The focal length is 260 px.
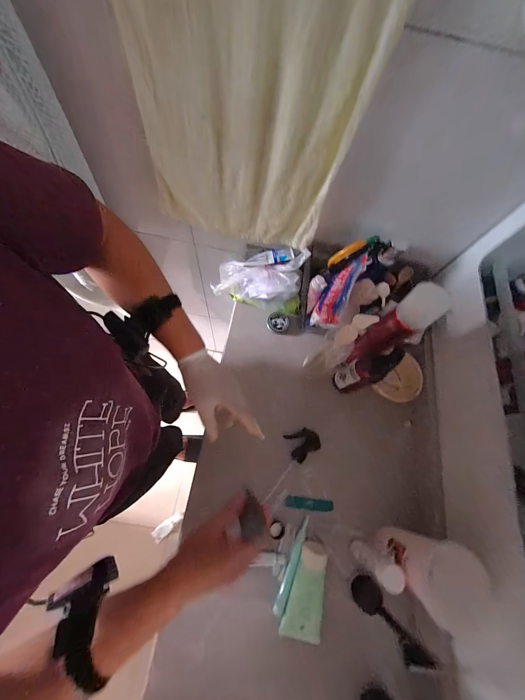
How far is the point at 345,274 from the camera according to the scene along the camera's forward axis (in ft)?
1.621

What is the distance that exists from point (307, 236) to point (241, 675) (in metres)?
0.802

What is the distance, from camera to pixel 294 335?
0.588 meters

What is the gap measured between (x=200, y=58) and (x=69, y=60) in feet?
0.617

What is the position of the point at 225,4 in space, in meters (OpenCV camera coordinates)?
(-0.041, -0.377, 0.282)

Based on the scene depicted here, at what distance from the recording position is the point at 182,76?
0.409 meters

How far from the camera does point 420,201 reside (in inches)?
18.73

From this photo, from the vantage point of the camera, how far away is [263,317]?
1.961 feet

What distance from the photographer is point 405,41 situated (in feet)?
0.915

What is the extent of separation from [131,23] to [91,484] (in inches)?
22.54

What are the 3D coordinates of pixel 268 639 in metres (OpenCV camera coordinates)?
(0.011, 0.531, 0.474)

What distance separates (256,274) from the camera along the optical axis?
55.5cm

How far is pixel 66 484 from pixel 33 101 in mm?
478

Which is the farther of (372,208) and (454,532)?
(372,208)

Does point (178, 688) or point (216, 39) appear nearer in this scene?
point (216, 39)

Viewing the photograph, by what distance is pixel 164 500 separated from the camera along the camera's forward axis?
1160 mm

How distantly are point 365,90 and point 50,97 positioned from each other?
1.393ft

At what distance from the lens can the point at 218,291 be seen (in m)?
0.579

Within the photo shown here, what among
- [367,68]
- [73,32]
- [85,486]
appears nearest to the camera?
[85,486]

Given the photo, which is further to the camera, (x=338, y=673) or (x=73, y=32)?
(x=338, y=673)

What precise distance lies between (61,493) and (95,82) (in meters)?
0.560

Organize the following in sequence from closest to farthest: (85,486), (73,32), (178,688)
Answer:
(85,486) → (73,32) → (178,688)

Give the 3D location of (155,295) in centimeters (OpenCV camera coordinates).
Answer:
(-15.1, -7.7, 36.5)
